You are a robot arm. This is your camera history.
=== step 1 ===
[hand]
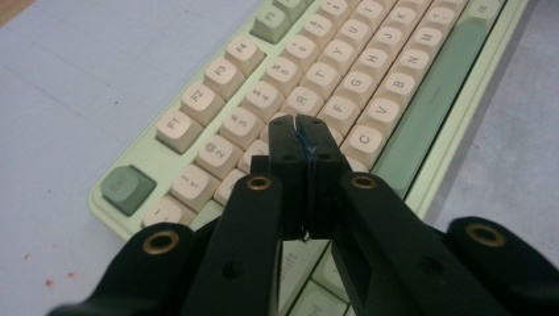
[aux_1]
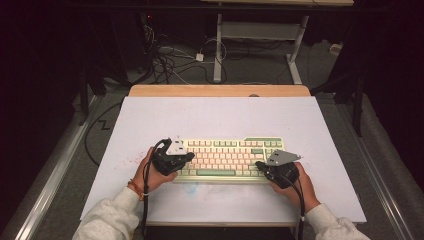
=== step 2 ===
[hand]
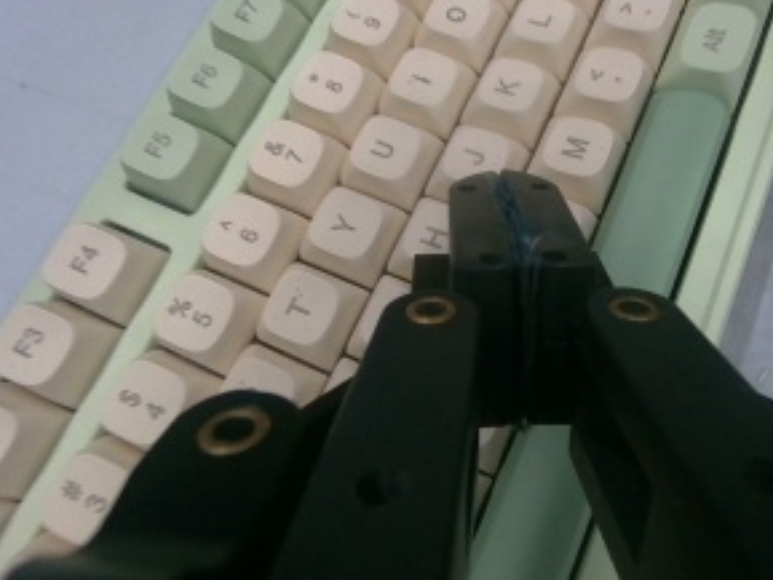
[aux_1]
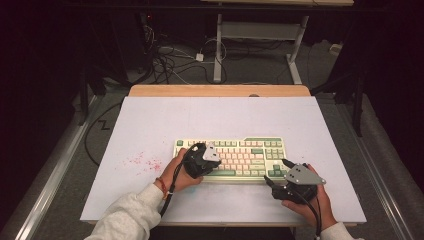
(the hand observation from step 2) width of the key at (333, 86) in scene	1.8 centimeters.
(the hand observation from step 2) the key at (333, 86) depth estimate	12.9 centimeters.
